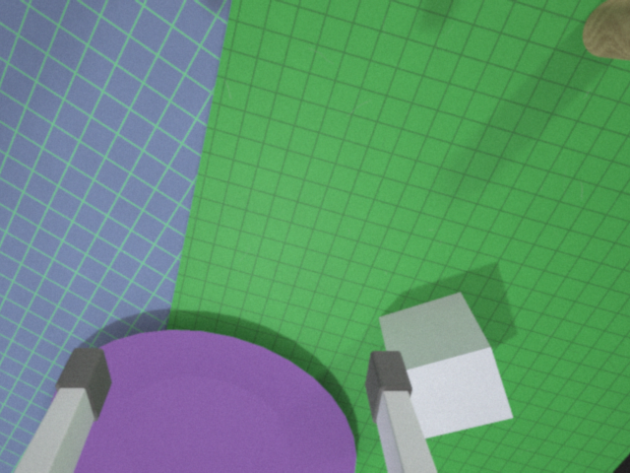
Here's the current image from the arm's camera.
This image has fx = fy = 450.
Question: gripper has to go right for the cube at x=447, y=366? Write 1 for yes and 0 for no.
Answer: 1

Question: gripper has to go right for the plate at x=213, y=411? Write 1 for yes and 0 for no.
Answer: 0

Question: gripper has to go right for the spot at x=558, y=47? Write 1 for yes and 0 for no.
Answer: 1

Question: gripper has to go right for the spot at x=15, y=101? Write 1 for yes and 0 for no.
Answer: 0

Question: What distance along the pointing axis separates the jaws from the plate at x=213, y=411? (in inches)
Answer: Approximately 5.8 in.

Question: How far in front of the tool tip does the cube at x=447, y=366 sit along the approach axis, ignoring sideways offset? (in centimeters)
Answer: Approximately 9.1 cm.

